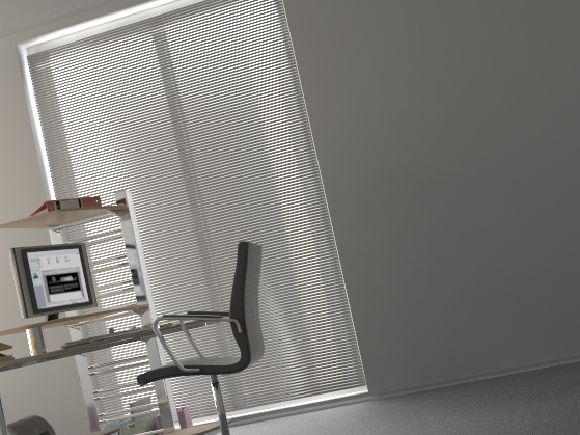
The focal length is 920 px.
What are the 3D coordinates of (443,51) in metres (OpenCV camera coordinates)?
(0.96, -1.04, 5.73)

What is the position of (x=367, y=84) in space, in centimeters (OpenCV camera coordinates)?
(50, -85, 589)

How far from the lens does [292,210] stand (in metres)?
6.12

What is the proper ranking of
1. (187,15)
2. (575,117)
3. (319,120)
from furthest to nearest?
1. (187,15)
2. (319,120)
3. (575,117)

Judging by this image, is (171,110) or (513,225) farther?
(171,110)

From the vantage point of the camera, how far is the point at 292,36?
6.07 meters

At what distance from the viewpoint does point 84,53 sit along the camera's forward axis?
6654 mm

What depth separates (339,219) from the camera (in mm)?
5936

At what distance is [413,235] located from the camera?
5770mm

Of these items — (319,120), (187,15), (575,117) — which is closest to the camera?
(575,117)

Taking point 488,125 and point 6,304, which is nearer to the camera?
point 488,125

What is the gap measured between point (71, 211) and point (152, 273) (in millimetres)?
1402

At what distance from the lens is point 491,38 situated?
222 inches

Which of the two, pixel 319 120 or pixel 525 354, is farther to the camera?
pixel 319 120

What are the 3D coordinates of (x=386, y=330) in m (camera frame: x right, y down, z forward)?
(0.61, 0.72, 5.82)

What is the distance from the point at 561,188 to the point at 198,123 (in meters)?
2.47

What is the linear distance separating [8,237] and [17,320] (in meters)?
0.59

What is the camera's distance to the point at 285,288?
6127 mm

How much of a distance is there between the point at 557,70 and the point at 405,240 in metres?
1.40

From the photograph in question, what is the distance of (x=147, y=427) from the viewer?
6.02m

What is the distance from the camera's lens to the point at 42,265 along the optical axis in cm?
507

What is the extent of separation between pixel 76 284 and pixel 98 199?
0.50 meters

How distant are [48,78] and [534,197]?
3.53 metres
